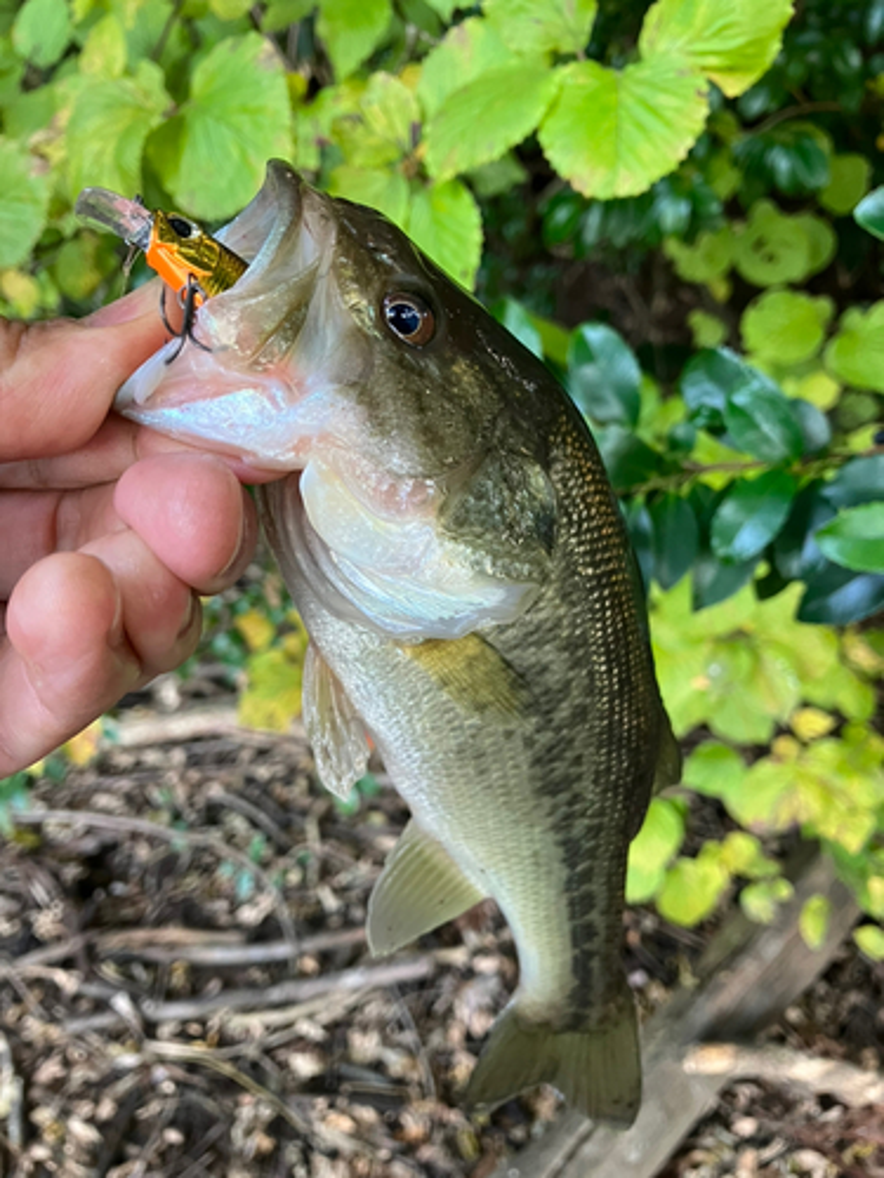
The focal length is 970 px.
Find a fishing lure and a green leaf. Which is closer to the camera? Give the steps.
Fishing lure: pixel (168, 253), depth ≈ 19.9 cm
Green leaf: pixel (227, 128), depth ≈ 29.3 cm
Comparison: 19.9 < 29.3
Closer: fishing lure
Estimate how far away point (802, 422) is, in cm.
30.9
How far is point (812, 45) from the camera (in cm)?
42.7
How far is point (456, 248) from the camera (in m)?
0.294
